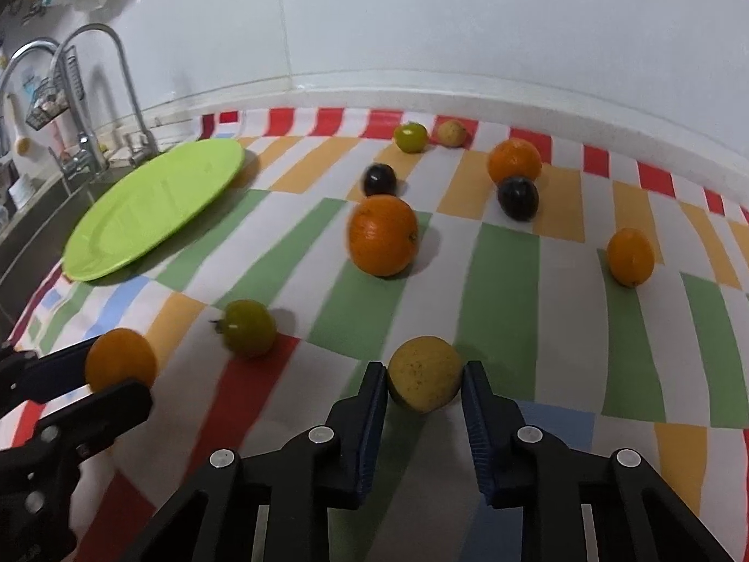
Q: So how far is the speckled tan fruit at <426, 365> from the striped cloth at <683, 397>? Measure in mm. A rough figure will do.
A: 137 mm.
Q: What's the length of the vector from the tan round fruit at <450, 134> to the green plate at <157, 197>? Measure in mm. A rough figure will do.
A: 300 mm.
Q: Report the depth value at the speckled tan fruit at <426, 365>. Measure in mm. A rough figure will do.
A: 112 mm.
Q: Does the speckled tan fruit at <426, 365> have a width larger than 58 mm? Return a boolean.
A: False
